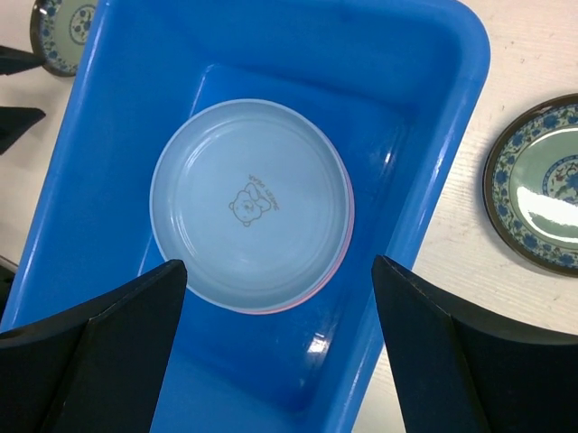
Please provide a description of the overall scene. The photo looks down into a blue bin that holds a round, pale plate with a small cartoon animal printed on it. Plates with a decorative border rest on the light surface on either side of the bin. Dark gripper fingers extend into view from the lower edge.
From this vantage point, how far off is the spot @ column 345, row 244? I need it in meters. 0.316
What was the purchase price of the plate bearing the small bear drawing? The photo cannot show its price.
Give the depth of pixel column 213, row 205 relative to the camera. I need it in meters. 0.362
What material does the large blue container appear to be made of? The large blue container appears to be made of smooth, glossy plastic.
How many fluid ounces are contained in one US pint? One US pint contains 16 US fluid ounces.
